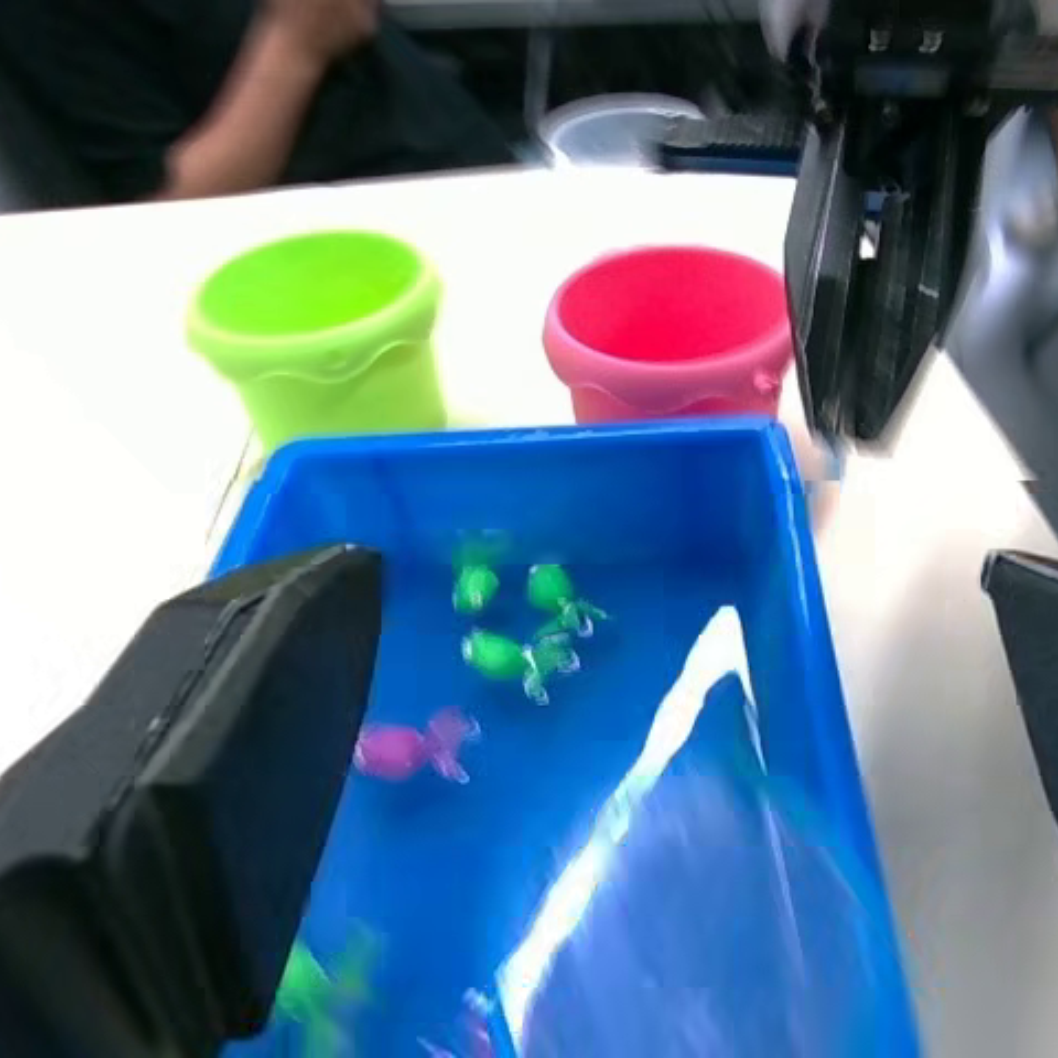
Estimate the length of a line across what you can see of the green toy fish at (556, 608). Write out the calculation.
True span ≈ 3.1 cm
Edges: (529, 578), (584, 638)
Span in pixels = √((584 - 529)² + (638 - 578)²) = 81 px
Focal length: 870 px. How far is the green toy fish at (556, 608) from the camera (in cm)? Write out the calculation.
Distance = focal length × true span / span in pixels = 870 × 3.1 / 81 = 33.3 cm
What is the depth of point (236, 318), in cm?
38.7
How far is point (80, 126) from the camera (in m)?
0.87
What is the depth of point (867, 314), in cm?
18.6
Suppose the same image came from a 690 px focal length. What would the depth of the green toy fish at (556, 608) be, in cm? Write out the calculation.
Distance = focal length × true span / span in pixels = 690 × 3.1 / 81 = 26.4 cm
